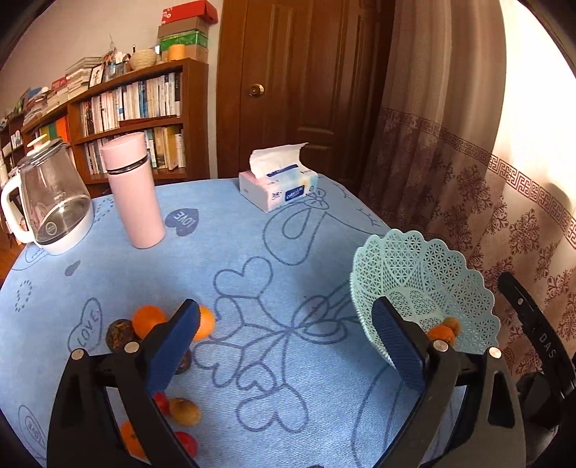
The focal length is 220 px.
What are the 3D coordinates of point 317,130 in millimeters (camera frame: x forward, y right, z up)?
(1011, 158, 536)

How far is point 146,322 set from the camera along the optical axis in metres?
0.170

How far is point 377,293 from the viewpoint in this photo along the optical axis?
253 mm

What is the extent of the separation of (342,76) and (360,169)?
516mm

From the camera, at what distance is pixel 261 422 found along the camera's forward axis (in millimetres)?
138

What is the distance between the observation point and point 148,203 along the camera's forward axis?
25.8cm

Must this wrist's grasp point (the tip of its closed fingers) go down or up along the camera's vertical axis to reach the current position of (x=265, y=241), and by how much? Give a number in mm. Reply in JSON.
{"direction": "up", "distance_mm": 29}

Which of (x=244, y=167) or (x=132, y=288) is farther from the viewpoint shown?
(x=244, y=167)

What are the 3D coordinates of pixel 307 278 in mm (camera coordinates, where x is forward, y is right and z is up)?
(272, 27, -51)

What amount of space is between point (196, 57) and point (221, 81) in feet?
0.682

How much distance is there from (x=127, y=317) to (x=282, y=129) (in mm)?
1042

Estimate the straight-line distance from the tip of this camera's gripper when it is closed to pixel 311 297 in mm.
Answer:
129

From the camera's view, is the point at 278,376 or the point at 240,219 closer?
the point at 278,376

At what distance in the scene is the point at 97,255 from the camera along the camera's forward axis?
0.252m

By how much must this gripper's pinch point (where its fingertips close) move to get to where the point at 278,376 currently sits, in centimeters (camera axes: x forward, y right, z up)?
(4.4, -0.7, -9.3)

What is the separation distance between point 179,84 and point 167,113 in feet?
0.469

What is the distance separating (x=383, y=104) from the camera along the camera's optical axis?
76.0cm

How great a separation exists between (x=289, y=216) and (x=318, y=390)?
0.268 metres

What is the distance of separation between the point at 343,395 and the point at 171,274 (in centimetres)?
24.0

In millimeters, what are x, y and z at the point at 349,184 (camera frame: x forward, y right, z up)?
(1179, 352, 297)

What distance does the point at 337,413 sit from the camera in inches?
5.79

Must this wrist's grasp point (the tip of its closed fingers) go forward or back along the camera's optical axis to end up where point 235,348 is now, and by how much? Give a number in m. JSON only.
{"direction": "forward", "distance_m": 0.063}

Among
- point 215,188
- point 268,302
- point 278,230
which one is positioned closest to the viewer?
point 268,302

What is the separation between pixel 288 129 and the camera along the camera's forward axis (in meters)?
1.007

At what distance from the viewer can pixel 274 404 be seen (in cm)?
15.3

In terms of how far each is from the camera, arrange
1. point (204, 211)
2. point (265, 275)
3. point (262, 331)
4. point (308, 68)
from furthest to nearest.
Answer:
point (308, 68), point (204, 211), point (265, 275), point (262, 331)

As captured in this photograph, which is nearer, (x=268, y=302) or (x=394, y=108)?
(x=268, y=302)
